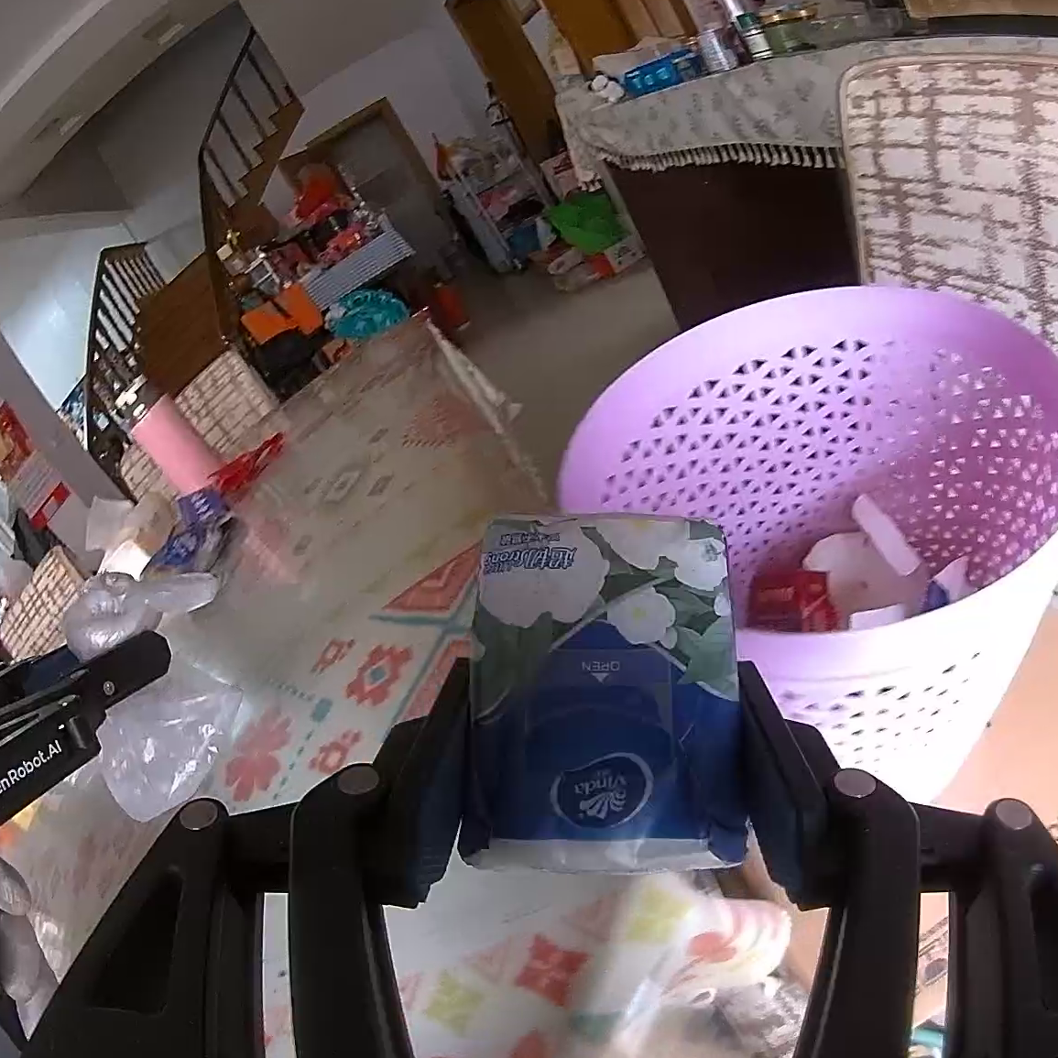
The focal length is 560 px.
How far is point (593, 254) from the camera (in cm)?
284.0
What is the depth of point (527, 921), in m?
0.126
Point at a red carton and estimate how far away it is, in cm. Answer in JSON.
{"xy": [789, 603], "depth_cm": 32.3}
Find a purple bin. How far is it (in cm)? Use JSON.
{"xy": [960, 717], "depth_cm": 16.8}
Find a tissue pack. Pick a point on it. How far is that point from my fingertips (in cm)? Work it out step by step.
Where the fingertips would meet: at (606, 680), depth ≈ 12.9 cm
Tissue pack: at (601, 672), depth ≈ 10.0 cm
Ahead = object depth − fingertip depth = 10.0 − 12.9 = -2.9 cm
Right of the fingertips ≈ -0.1 cm
Down from the fingertips ≈ -1.0 cm
Distance = √(ahead² + right² + down²) = √((-2.9)² + (-0.1)² + (-1.0)²) = 3.1 cm
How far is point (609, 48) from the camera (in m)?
1.933
